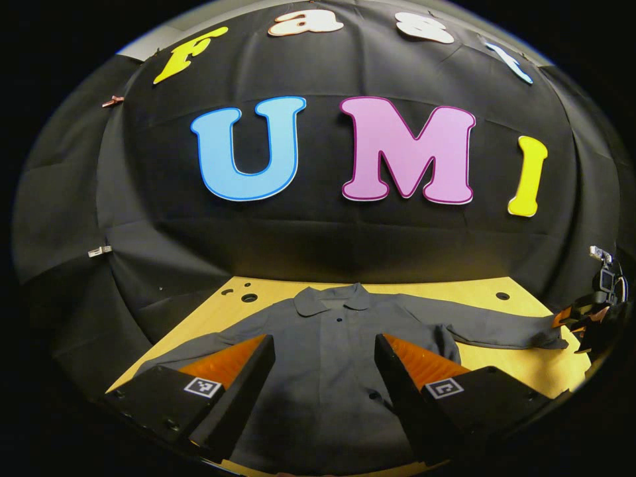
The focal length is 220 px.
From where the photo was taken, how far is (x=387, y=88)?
0.37m

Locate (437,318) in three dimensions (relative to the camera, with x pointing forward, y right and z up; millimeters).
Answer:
(429, 294, -223)

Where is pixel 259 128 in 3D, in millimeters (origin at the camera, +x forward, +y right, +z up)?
(454, -150, 316)

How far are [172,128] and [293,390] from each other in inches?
32.70

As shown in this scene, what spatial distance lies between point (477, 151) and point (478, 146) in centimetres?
1.9

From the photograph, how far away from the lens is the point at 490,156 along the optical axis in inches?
14.92

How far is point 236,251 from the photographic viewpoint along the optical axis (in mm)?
662

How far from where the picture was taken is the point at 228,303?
1.874ft

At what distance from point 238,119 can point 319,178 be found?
290 millimetres

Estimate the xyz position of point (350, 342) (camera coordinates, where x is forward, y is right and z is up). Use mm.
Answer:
(383, 64, -241)

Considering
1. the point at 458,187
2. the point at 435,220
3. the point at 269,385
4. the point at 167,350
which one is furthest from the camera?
the point at 435,220

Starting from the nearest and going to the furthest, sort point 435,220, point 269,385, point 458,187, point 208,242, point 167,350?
point 269,385 → point 167,350 → point 458,187 → point 435,220 → point 208,242

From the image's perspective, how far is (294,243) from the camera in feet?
1.99

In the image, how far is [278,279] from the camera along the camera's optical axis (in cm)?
72.1

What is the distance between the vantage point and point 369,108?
0.40 m

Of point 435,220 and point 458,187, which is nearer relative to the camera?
point 458,187

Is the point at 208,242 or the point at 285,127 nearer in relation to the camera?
the point at 285,127

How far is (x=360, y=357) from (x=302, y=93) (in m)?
0.67

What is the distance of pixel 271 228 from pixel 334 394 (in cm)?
48.7

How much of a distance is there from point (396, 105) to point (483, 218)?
41.3 centimetres

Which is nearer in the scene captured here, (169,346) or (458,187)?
(169,346)

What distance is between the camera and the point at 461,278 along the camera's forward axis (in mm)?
572

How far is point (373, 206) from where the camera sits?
50.9cm
